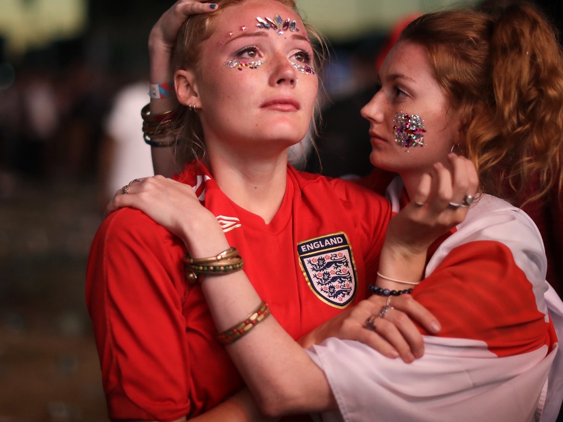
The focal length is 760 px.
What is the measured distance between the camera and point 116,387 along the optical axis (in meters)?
1.85

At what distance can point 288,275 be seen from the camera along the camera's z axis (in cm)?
210

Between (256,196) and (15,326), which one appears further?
(15,326)

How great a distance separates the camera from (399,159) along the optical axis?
233 centimetres

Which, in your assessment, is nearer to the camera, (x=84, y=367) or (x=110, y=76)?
(x=84, y=367)

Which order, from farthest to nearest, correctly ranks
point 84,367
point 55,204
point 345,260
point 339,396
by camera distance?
point 55,204, point 84,367, point 345,260, point 339,396

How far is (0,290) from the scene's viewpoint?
366 inches

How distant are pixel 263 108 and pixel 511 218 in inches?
29.7

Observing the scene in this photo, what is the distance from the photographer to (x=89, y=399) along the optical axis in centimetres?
601

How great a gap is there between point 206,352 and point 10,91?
19228mm

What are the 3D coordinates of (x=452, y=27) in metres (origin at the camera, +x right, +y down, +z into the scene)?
(0.52, -0.56, 2.30)

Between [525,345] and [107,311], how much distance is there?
1.08 meters

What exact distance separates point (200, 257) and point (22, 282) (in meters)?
8.44

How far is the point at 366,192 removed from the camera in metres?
2.45

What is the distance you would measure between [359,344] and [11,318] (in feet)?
23.2

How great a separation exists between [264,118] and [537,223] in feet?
5.52

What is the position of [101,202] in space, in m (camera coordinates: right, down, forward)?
(-1.47, -0.07, 6.15)

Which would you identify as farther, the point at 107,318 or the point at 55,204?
the point at 55,204

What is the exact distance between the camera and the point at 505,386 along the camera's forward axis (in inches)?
76.9

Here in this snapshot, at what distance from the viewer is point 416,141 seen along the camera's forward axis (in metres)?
2.29

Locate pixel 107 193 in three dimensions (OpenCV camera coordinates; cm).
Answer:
(-140, -14, 606)

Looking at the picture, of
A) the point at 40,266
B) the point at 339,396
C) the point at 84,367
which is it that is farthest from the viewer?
the point at 40,266

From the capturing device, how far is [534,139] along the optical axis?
7.40ft
